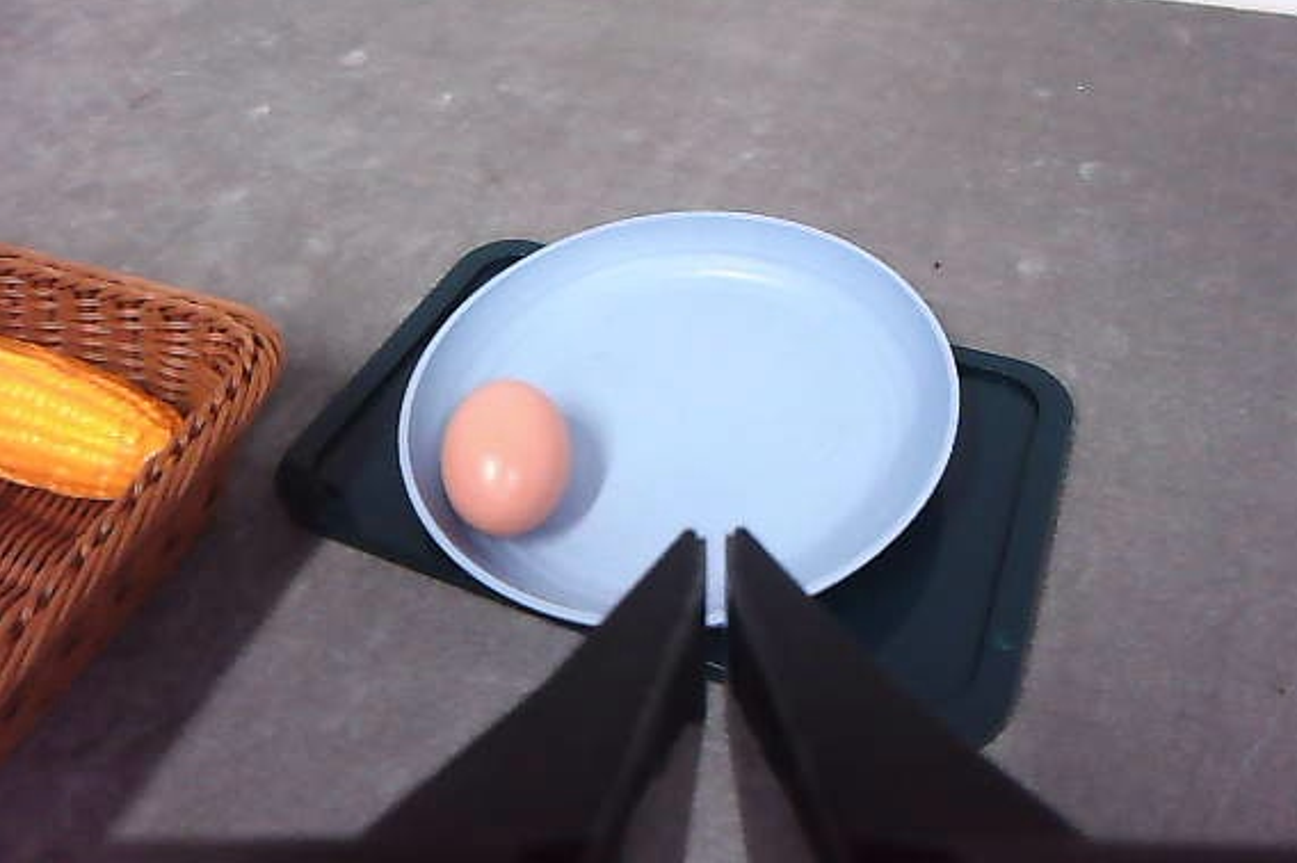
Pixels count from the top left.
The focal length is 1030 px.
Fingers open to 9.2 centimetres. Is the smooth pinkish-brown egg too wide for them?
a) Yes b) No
b) No
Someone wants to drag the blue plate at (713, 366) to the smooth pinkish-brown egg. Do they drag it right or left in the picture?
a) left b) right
a) left
